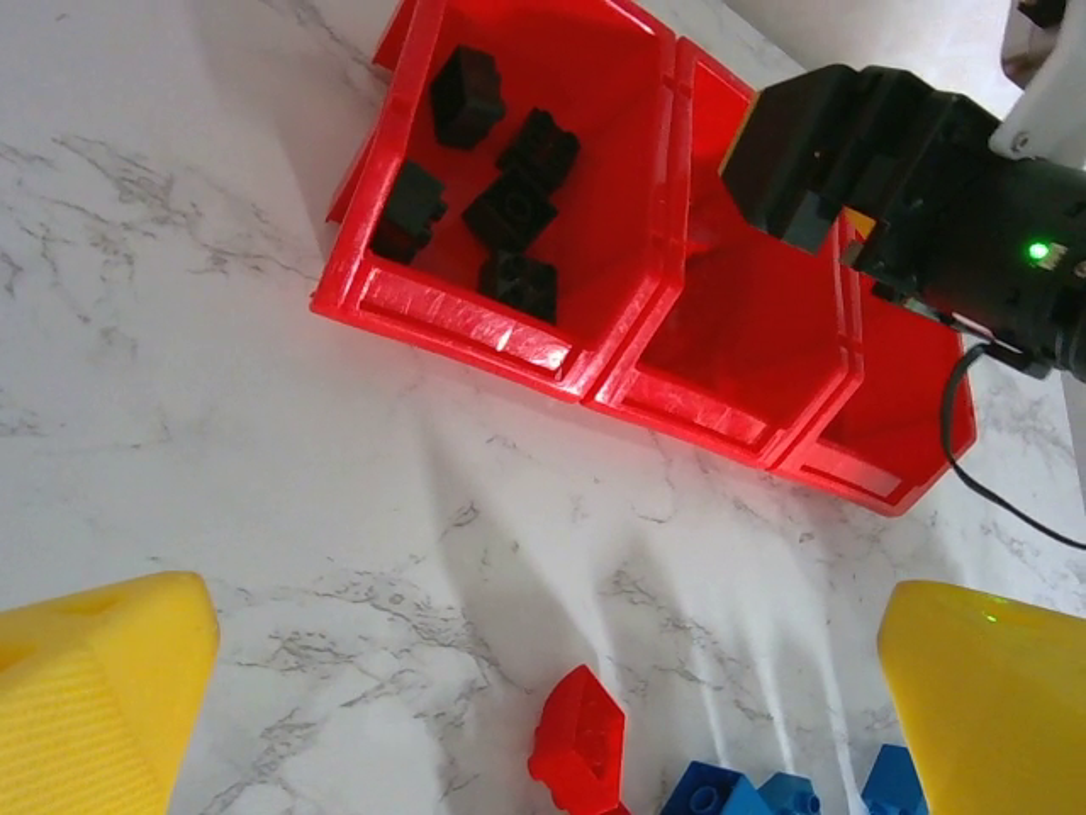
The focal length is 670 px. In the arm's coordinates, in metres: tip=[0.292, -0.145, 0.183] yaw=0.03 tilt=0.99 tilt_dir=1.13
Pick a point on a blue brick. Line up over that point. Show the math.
Blue brick: pixel (778, 790)
Where the gripper would land: (271, 615)
Offset right in the picture ≈ 0.247 m
Offset up in the picture ≈ -0.077 m
Picture right, in the arm's axes = (cos(yaw), sin(yaw)) = (cos(0.03), sin(0.03)) = (1.000, 0.030)
Picture up, in the arm's axes = (-sin(yaw), cos(yaw)) = (-0.030, 1.000)
Move = offset right · picture right + offset up · picture up = 0.247 · (1.000, 0.030) + (-0.077) · (-0.030, 1.000) = (0.249, -0.070) m
New position = tip + move = (0.292, -0.145) + (0.249, -0.070) = (0.541, -0.215) m
Length of the move = √(0.249² + (-0.070)²) = 0.259 m
Lined up already (within 0.02 m)? 0.259 ≥ 0.02, so no
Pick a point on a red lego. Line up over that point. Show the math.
Red lego: pixel (574, 759)
Where the gripper would land: (271, 615)
Offset right in the picture ≈ 0.107 m
Offset up in the picture ≈ -0.048 m
Picture right, in the arm's axes = (cos(yaw), sin(yaw)) = (cos(0.03), sin(0.03)) = (1.000, 0.030)
Picture up, in the arm's axes = (-sin(yaw), cos(yaw)) = (-0.030, 1.000)
Move = offset right · picture right + offset up · picture up = 0.107 · (1.000, 0.030) + (-0.048) · (-0.030, 1.000) = (0.108, -0.045) m
New position = tip + move = (0.292, -0.145) + (0.108, -0.045) = (0.400, -0.190) m
Length of the move = √(0.108² + (-0.045)²) = 0.117 m
Lined up already (within 0.02 m)? 0.117 ≥ 0.02, so no
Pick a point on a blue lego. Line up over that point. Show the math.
Blue lego: pixel (891, 790)
Where the gripper would land: (271, 615)
Offset right in the picture ≈ 0.333 m
Offset up in the picture ≈ -0.085 m
Picture right, in the arm's axes = (cos(yaw), sin(yaw)) = (cos(0.03), sin(0.03)) = (1.000, 0.030)
Picture up, in the arm's axes = (-sin(yaw), cos(yaw)) = (-0.030, 1.000)
Move = offset right · picture right + offset up · picture up = 0.333 · (1.000, 0.030) + (-0.085) · (-0.030, 1.000) = (0.336, -0.075) m
New position = tip + move = (0.292, -0.145) + (0.336, -0.075) = (0.628, -0.220) m
Length of the move = √(0.336² + (-0.075)²) = 0.344 m
Lined up already (within 0.02 m)? 0.344 ≥ 0.02, so no
